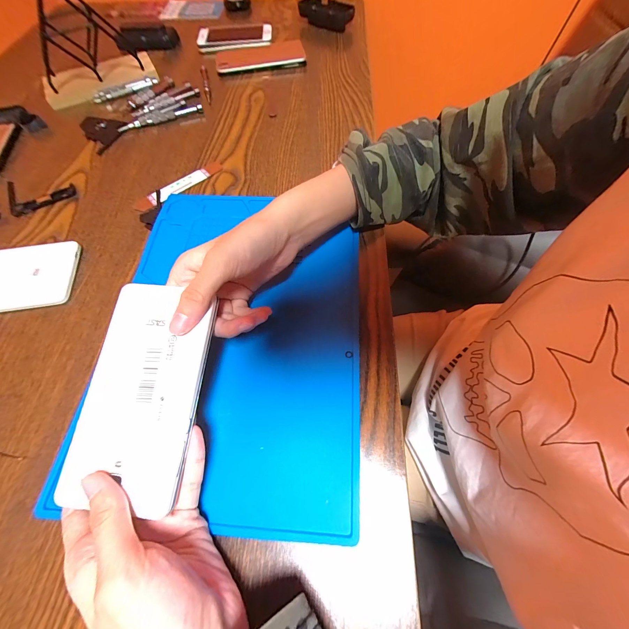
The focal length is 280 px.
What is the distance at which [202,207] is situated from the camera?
32.4 centimetres

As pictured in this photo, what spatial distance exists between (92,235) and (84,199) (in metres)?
0.066

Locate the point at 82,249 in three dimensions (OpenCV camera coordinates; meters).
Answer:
(-0.257, -0.072, 0.305)

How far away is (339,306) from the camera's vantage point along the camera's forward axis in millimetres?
259

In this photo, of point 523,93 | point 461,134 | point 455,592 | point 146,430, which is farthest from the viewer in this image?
point 455,592

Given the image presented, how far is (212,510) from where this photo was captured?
7.53 inches

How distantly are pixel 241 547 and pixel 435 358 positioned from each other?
1.226 ft

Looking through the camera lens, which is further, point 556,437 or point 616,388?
point 556,437

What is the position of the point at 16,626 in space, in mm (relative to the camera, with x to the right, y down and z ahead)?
(-184, 193, 170)

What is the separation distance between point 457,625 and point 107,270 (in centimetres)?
54.9

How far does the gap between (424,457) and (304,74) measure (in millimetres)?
646

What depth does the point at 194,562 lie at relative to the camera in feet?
0.531

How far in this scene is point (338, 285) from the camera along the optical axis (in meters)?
0.270

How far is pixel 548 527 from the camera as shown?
231 millimetres

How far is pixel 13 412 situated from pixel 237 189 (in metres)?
0.304

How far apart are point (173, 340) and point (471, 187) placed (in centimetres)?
33.0

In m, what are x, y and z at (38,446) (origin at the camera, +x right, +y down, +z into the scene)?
(-0.217, 0.104, 0.216)

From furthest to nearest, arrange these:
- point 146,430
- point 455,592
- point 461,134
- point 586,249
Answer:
1. point 455,592
2. point 461,134
3. point 586,249
4. point 146,430

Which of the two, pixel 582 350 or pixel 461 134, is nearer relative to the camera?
pixel 582 350

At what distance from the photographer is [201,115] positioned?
419mm

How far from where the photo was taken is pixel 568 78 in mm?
206

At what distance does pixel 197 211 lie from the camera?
12.68 inches

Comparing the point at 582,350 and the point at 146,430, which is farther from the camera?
the point at 582,350
